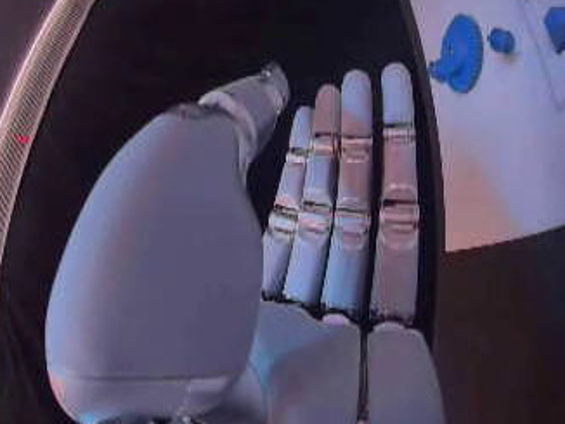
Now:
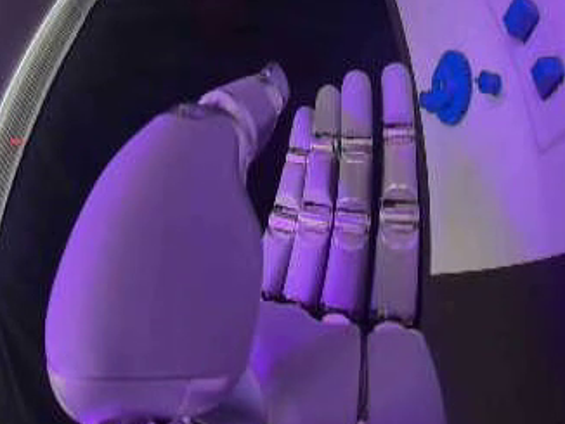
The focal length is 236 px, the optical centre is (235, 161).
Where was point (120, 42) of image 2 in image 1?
[123, 35]
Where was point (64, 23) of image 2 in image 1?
[67, 20]
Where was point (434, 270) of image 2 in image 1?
[448, 248]
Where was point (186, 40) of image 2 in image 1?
[188, 28]
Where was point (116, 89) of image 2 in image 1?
[120, 81]
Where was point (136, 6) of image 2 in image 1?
out of view
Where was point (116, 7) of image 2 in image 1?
[118, 1]
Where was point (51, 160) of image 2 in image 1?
[57, 156]
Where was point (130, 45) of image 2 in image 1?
[133, 37]
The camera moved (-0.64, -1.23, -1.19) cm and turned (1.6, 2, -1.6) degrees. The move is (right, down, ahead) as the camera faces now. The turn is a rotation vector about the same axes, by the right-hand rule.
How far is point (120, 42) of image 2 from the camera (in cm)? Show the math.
Match in image 1: (123, 35)
Lens distortion: too large to triangulate
Depth ≈ 91.7 cm
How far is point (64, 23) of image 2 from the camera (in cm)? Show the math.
Match in image 1: (67, 20)
Lens distortion: too large to triangulate
Depth ≈ 111.8 cm
